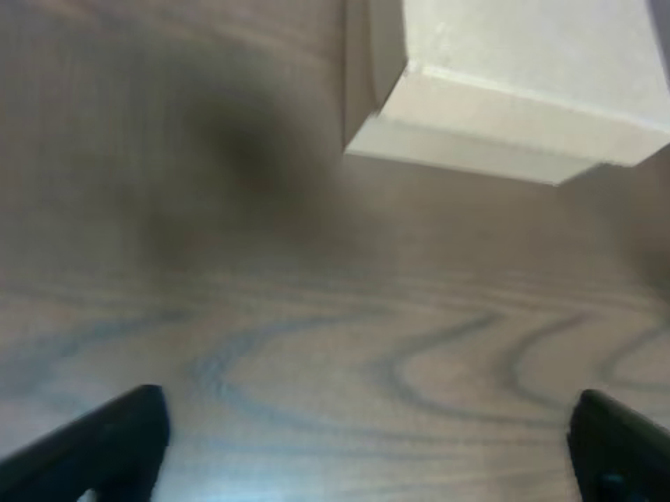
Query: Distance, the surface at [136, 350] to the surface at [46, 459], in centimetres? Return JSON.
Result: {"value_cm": 21}
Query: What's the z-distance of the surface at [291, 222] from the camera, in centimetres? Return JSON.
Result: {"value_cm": 30}
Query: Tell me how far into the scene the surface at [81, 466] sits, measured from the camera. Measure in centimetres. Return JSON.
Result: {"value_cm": 7}
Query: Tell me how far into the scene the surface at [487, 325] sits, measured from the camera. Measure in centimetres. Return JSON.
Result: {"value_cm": 32}
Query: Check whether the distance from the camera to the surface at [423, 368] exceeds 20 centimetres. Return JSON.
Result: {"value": true}
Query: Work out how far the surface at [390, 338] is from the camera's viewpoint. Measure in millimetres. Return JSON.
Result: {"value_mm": 303}
